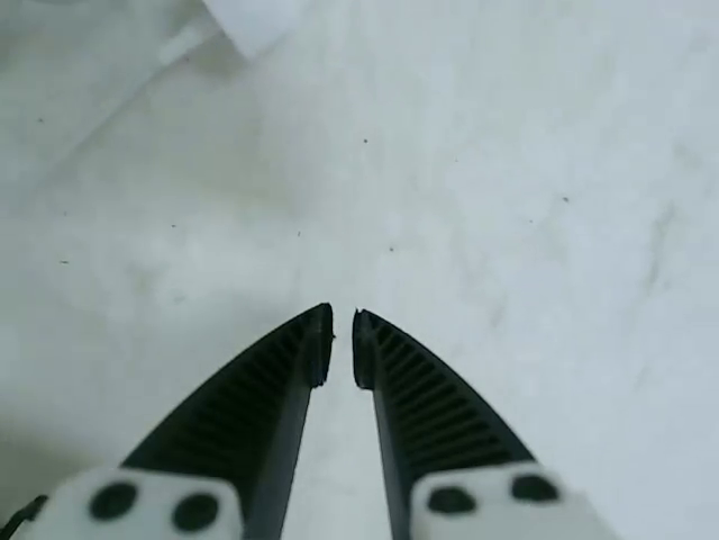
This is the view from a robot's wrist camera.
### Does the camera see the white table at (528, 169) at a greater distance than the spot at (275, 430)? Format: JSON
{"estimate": true}

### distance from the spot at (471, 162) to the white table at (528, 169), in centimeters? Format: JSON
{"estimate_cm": 1.8}

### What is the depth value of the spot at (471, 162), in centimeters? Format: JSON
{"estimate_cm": 16.2}

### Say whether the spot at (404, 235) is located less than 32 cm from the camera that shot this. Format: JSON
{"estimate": true}

